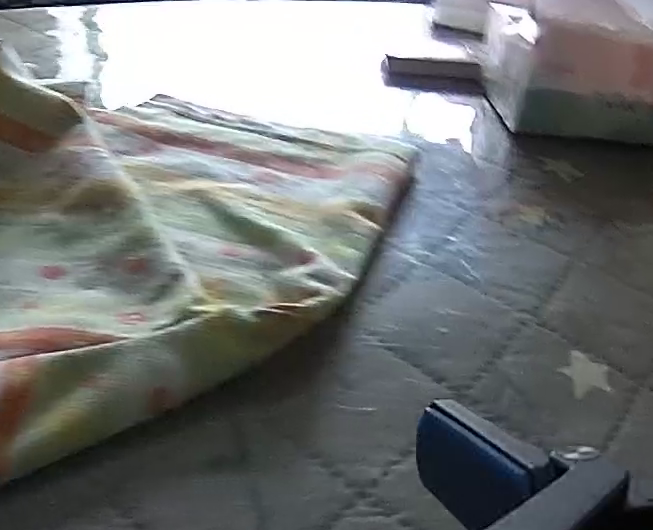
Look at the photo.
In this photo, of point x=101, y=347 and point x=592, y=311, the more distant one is point x=592, y=311.
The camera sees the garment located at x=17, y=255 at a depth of 27.2 centimetres.
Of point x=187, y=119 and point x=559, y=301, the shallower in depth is point x=559, y=301.
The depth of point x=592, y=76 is 40.4 centimetres.
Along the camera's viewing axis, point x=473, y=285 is 30.3 centimetres out.
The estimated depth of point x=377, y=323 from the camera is 27.8 centimetres.
